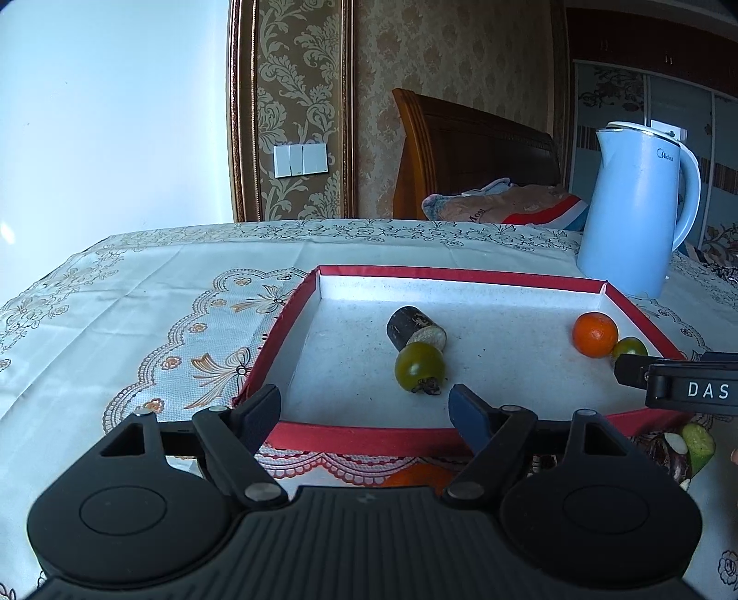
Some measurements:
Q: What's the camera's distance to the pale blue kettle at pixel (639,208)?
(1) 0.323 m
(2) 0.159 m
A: 1
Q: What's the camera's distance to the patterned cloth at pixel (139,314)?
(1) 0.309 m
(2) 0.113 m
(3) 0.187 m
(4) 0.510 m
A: 1
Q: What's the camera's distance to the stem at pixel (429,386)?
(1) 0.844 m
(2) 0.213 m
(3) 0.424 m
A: 2
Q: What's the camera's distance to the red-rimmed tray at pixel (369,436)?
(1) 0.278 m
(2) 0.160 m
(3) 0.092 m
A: 2
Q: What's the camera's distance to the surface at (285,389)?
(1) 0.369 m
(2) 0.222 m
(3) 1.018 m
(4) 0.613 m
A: 2
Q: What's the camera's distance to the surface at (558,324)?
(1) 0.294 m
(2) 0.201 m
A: 1
